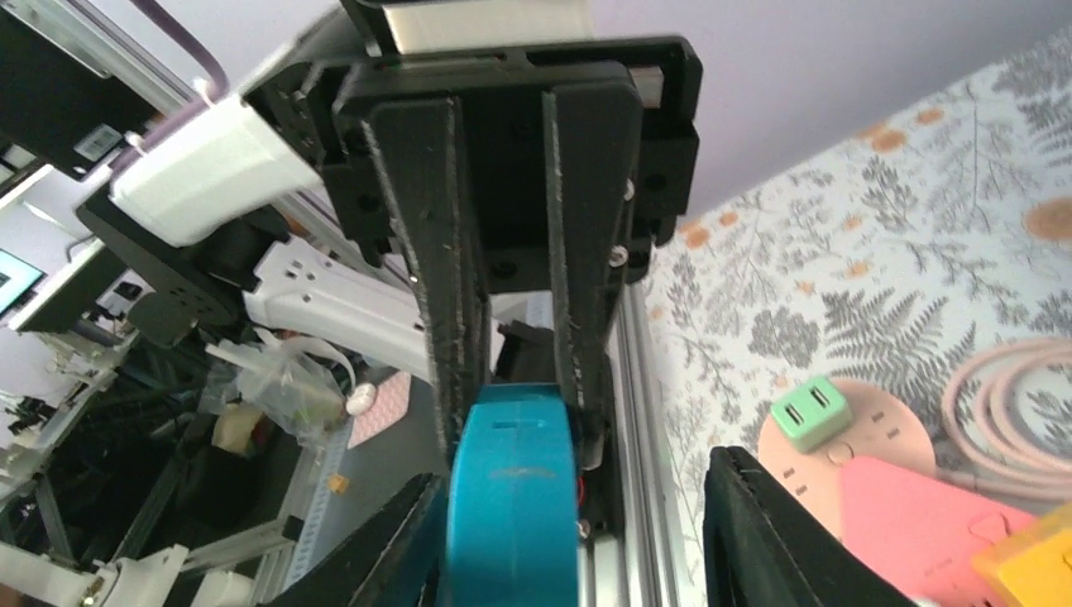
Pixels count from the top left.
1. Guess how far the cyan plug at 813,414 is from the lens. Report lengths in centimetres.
32.2 centimetres
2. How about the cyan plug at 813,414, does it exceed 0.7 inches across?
yep
